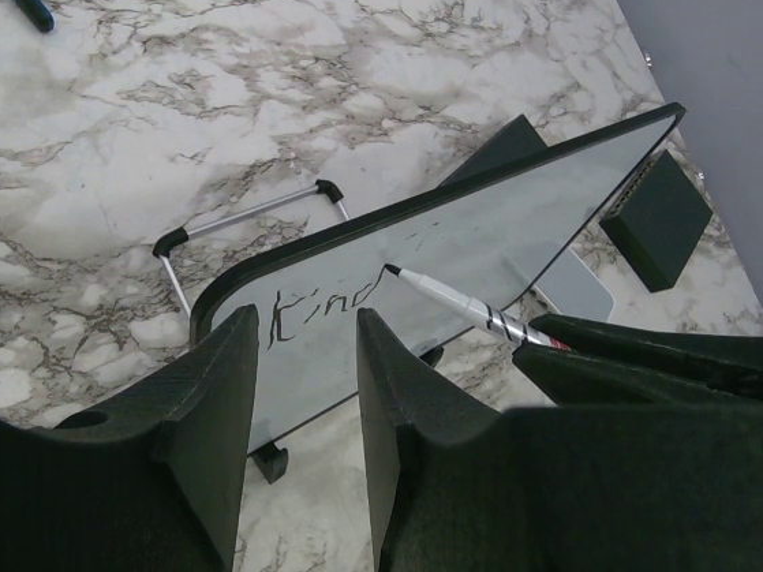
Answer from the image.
gripper advance to level with the marker	3 centimeters.
forward reach from the fingertips to the whiteboard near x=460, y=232	8 centimeters.
the whiteboard left/right of gripper	Right.
the marker left/right from fingers	7 centimeters right.
